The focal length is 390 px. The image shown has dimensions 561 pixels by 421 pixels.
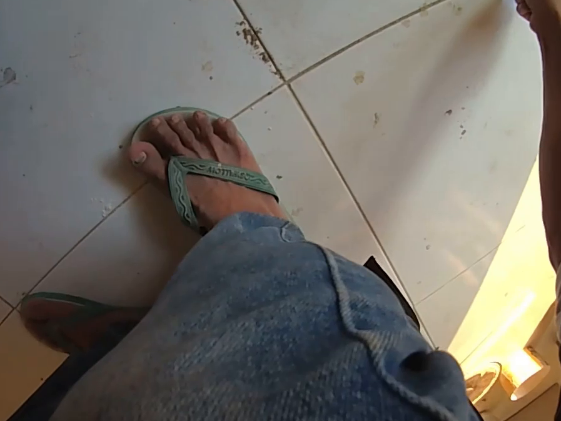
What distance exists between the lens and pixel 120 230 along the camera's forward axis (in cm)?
46.0

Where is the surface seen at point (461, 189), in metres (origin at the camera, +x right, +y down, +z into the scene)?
(0.292, -0.039, 0.578)

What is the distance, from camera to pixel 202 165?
15.71 inches

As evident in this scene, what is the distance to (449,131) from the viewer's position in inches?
20.20

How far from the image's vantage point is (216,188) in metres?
0.411

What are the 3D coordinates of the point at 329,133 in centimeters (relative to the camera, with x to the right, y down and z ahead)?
(5.9, -9.7, 47.3)

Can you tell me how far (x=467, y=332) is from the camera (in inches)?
32.52

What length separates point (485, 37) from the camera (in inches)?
17.71

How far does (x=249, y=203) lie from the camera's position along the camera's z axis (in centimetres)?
43.0

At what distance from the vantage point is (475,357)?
2.980ft

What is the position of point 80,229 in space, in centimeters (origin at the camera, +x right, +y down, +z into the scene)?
(-25.8, 1.9, 44.6)

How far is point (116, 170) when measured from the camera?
426 mm
